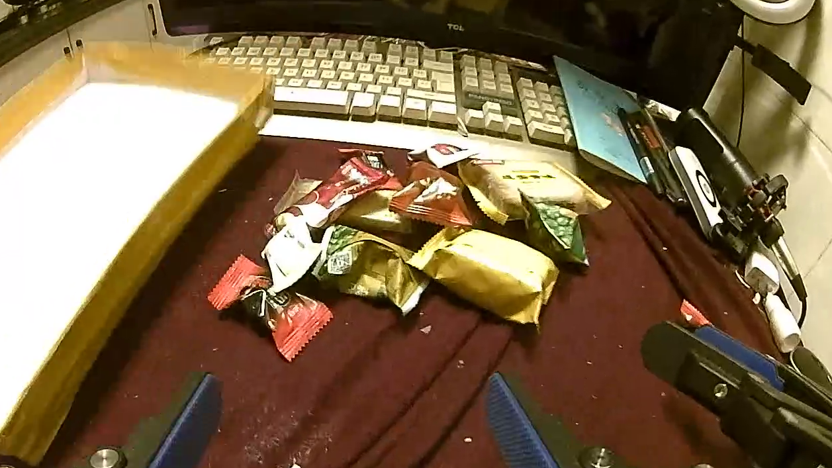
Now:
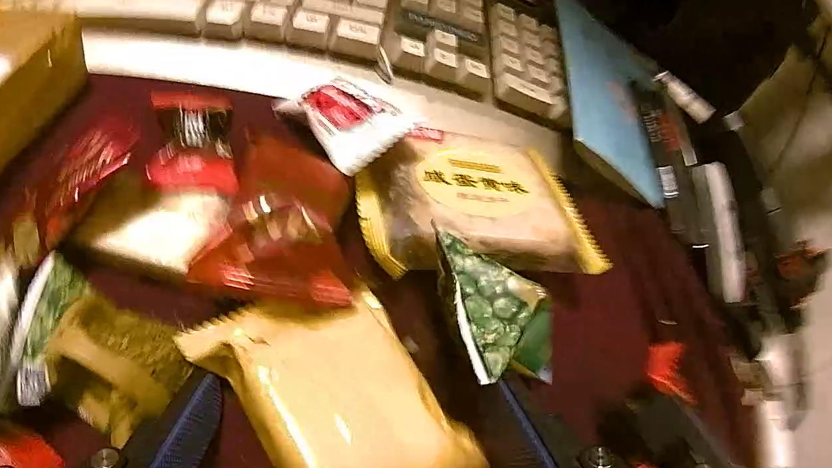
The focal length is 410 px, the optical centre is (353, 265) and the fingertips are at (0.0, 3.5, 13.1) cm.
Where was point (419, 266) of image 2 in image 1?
[513, 217]
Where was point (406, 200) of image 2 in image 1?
[496, 187]
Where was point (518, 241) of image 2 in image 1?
[558, 197]
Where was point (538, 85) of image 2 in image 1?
[554, 125]
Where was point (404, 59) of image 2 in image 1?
[472, 121]
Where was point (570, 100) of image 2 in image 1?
[574, 130]
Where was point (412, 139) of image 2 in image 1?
[489, 161]
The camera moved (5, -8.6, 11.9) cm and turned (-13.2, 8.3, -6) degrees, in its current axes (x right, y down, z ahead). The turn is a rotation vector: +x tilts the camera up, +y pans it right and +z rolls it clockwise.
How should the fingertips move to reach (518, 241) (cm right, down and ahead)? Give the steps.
Same point in image 1: (558, 197)
Lens distortion: noticeable, but triangulation still works here
Without the rotation = (558, 197) rotated by (13.2, -8.3, 6) degrees = (509, 121)
Disparity in y = 121 − 241 = -120 px
Pixels from centre = 121 − 265 = -144 px
Depth = (focal length × move down − pixels from centre × move ahead) / disparity = (410 × (-8.6) − (-144) × 11.9) / (-120) = (-3526 − (-1713.6)) / (-120) = -1812.4 / (-120) = 15.1 cm
Right of the camera ≈ 6.5 cm
Down from the camera ≈ -1.0 cm
Offset = (right, down, depth) − fingertips = (6.5, -1.0, 15.1) − (0.0, 3.5, 13.1) = (6.5, -4.5, 2.0) cm
Between the fingers? no
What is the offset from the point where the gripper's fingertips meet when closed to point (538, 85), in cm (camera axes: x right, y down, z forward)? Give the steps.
Same point in image 1: (554, 125)
Lens distortion: noticeable, but triangulation still works here
Without the rotation = (554, 125) rotated by (13.2, -8.3, 6) degrees = (520, 43)
Disparity in y = 43 − 85 = -42 px
Pixels from centre = 43 − 265 = -222 px
Depth = (focal length × move down − pixels from centre × move ahead) / disparity = (410 × (-8.6) − (-222) × 11.9) / (-42) = (-3526 − (-2641.8)) / (-42) = -884.2 / (-42) = 21.1 cm
Right of the camera ≈ 11.1 cm
Down from the camera ≈ -10.7 cm
Offset = (right, down, depth) − fingertips = (11.1, -10.7, 21.1) − (0.0, 3.5, 13.1) = (11.1, -14.2, 8.0) cm
Between the fingers? no
